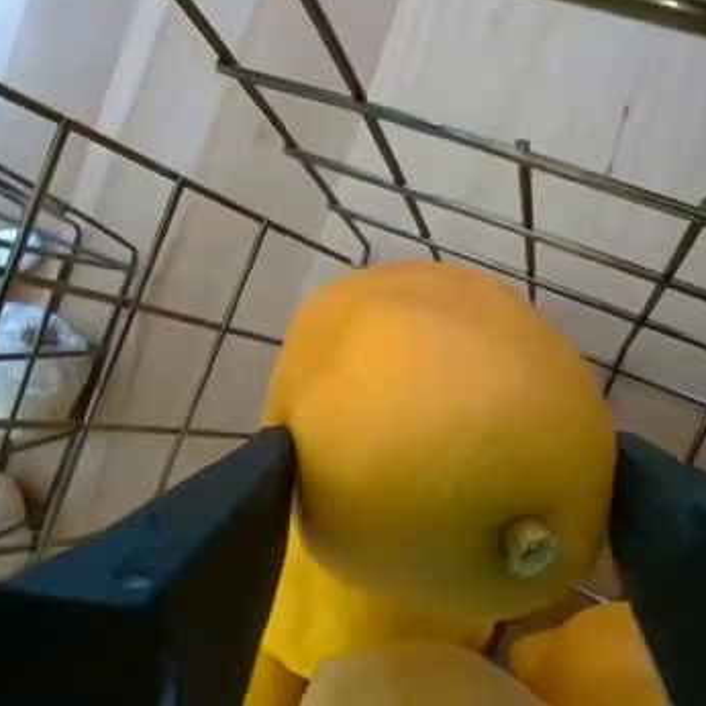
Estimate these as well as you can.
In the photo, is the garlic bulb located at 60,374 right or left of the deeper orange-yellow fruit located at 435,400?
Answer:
left
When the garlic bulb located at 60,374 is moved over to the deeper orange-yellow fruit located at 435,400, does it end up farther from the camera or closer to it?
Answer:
closer
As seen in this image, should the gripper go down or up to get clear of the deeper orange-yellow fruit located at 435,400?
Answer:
down
